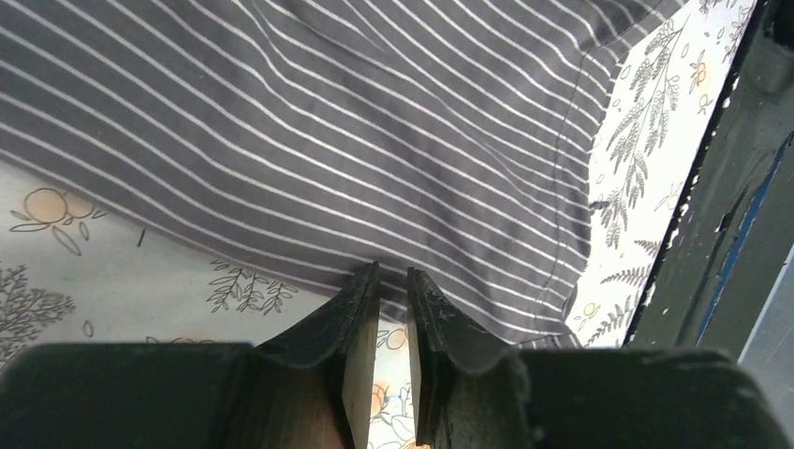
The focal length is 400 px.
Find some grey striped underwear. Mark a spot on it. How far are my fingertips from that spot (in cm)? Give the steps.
Where the fingertips would meet: at (393, 279), depth ≈ 14.9 cm
Grey striped underwear: at (323, 136), depth ≈ 13.2 cm
Ahead = object depth − fingertip depth = 13.2 − 14.9 = -1.7 cm
Right of the fingertips ≈ -2.3 cm
Down from the fingertips ≈ -4.9 cm
Total distance = √(ahead² + right² + down²) = √((-1.7)² + (-2.3)² + (-4.9)²) = 5.7 cm
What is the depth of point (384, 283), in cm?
15.6
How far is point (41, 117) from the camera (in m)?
0.105
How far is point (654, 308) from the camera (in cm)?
23.6
